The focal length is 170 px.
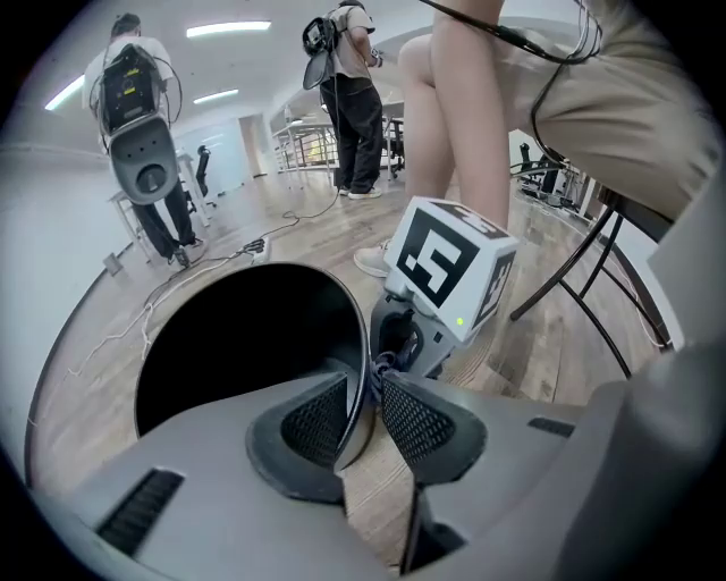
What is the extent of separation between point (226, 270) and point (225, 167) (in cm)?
516.6

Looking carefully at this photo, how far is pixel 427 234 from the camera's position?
106 mm

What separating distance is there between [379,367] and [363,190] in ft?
4.604

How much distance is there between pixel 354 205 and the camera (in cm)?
113.9

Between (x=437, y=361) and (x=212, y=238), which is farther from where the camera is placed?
(x=212, y=238)

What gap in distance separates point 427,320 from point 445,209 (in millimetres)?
101

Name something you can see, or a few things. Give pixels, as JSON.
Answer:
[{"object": "thin bin wall", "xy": [238, 339]}]

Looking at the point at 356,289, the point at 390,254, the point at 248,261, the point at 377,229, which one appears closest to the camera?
the point at 390,254

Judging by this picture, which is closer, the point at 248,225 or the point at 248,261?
the point at 248,261

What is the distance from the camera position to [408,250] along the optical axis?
12.4 cm

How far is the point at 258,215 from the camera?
125.9cm

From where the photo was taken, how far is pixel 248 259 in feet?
2.313

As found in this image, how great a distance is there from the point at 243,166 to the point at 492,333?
6014mm

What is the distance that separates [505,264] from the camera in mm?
91

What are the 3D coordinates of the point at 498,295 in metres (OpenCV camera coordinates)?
(0.102, 0.004, 0.110)

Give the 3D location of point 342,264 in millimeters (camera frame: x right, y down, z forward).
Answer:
(-82, -92, 627)

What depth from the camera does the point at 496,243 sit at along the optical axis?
0.076m

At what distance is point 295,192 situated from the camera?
1727 mm
